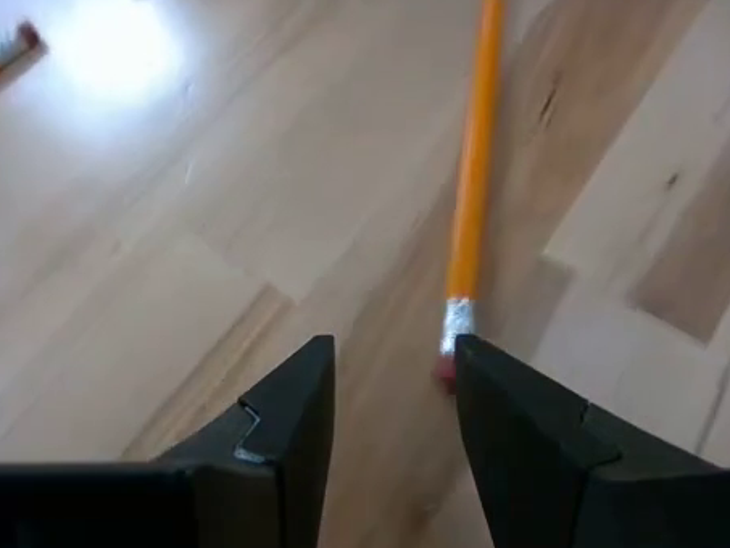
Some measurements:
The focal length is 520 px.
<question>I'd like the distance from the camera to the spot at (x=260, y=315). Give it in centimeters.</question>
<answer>14.4 cm</answer>
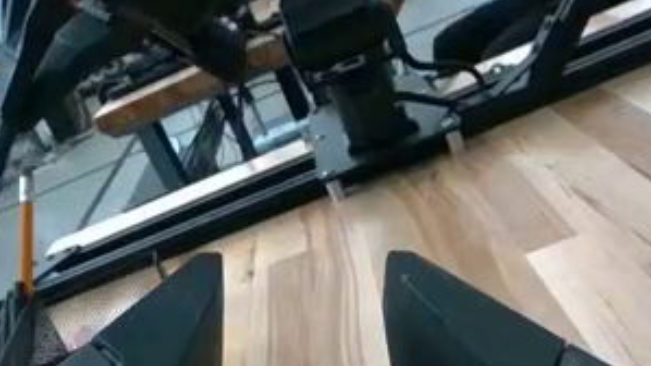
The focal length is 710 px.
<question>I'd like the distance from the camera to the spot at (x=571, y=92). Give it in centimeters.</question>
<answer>60.3 cm</answer>
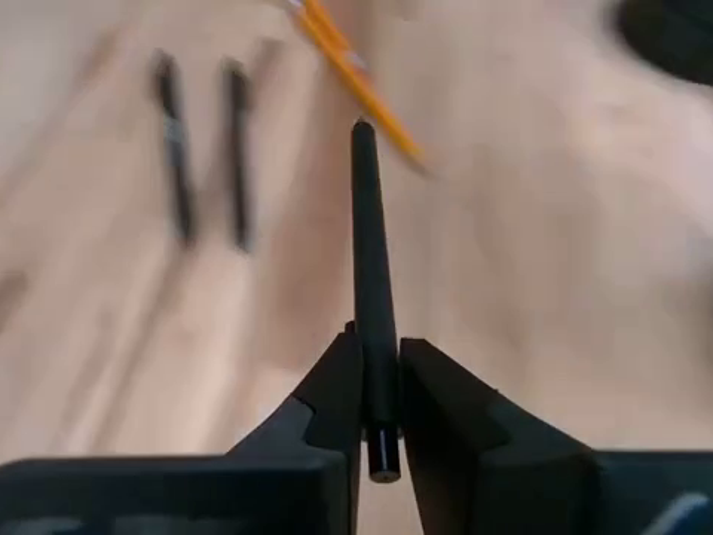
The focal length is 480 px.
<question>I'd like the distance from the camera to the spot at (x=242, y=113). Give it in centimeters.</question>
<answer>28.5 cm</answer>
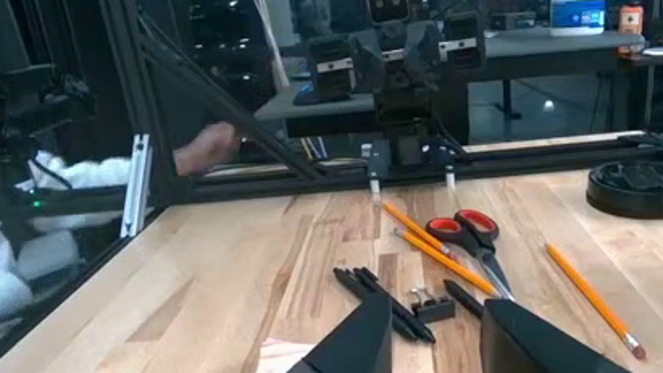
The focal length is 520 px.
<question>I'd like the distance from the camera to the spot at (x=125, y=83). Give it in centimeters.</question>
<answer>72.7 cm</answer>
